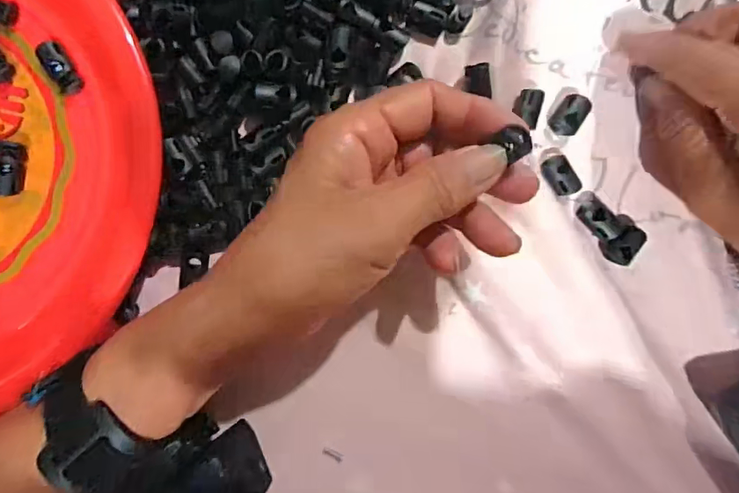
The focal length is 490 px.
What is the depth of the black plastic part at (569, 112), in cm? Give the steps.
Edge pixels: (581, 95), (555, 134)
Real size ≈ 2.4 cm
Size in the image = √((581 - 555)² + (134 - 95)²) = 47 px
Depth = focal length · real size / size in the image = 490 · 2.4 / 47 = 25.0 cm
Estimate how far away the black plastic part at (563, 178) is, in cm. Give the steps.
Edge pixels: (548, 156), (572, 195)
Real size ≈ 2.3 cm
Size in the image = √((572 - 548)² + (195 - 156)²) = 46 px
Depth = focal length · real size / size in the image = 490 · 2.3 / 46 = 24.5 cm
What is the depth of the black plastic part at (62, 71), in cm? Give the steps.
Edge pixels: (42, 42), (75, 93)
Real size ≈ 3.1 cm
Size in the image = √((75 - 42)² + (93 - 42)²) = 61 px
Depth = focal length · real size / size in the image = 490 · 3.1 / 61 = 24.9 cm
